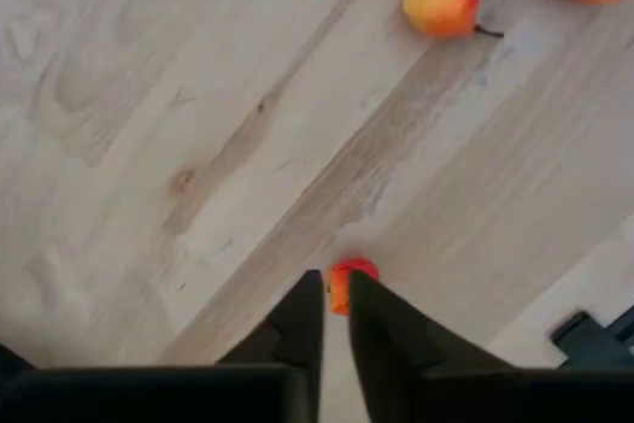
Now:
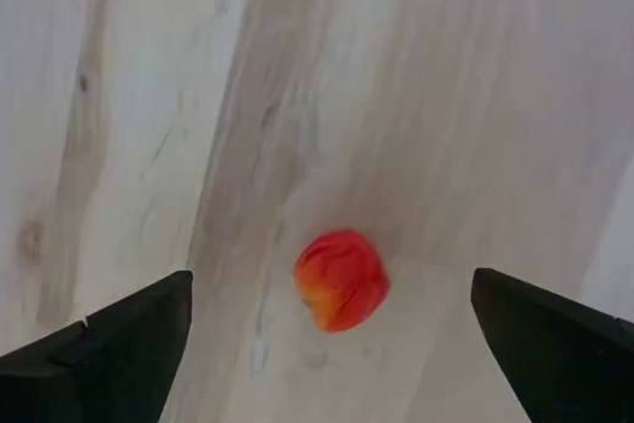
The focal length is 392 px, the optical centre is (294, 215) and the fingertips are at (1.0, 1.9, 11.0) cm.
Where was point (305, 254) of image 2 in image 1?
[339, 266]
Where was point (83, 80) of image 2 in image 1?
[262, 105]
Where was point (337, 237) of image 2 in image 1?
[360, 264]
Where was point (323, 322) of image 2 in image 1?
[333, 304]
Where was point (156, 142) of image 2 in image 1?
[285, 159]
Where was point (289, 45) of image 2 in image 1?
[390, 142]
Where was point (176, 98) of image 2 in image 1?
[310, 141]
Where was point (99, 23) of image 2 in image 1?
[288, 79]
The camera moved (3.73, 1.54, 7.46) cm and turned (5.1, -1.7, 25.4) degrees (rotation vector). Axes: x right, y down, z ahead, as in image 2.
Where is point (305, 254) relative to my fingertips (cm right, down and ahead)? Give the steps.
Match in image 1: (339, 266)
Lens distortion: small
Without the rotation = (339, 266) rotated by (-5.1, 1.7, -25.4) degrees = (377, 274)
Parallax in x = 377 - 305 = 72 px
Pixels from centre = 377 - 294 = 83 px
Depth = (focal length * move right - pixels from centre * move ahead) / parallax = (392 * 3.73 - 83 * 7.46) / 72 = (1462.16 - 619.18) / 72 = 842.98 / 72 = 11.7 cm
Right of the camera = (x - centre x) * depth / focal length = (305 - 294) * 11.7 / 392 = 0.3 cm
Down from the camera = (y - centre y) * depth / focal length = (254 - 215) * 11.7 / 392 = 1.2 cm
From the fingertips = (right, down, depth) - fingertips = (0.3, 1.2, 11.7) - (1.0, 1.9, 11.0) = (-0.7, -0.7, 0.7) cm
Would the fingertips close on that exact spot? maybe
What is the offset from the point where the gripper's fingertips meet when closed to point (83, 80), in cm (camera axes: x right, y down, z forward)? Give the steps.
Match in image 1: (262, 105)
Lens distortion: small
Without the rotation = (262, 105) rotated by (-5.1, 1.7, -25.4) degrees = (238, 162)
Parallax in x = 238 - 83 = 155 px
Pixels from centre = 238 - 294 = -56 px
Depth = (focal length * move right - pixels from centre * move ahead) / parallax = (392 * 3.73 - (-56) * 7.46) / 155 = (1462.16 - (-417.76)) / 155 = 1879.92 / 155 = 12.1 cm
Right of the camera = (x - centre x) * depth / focal length = (83 - 294) * 12.1 / 392 = -6.5 cm
Down from the camera = (y - centre y) * depth / focal length = (80 - 215) * 12.1 / 392 = -4.2 cm
From the fingertips = (right, down, depth) - fingertips = (-6.5, -4.2, 12.1) - (1.0, 1.9, 11.0) = (-7.5, -6.1, 1.1) cm
Would the fingertips close on that exact spot? no
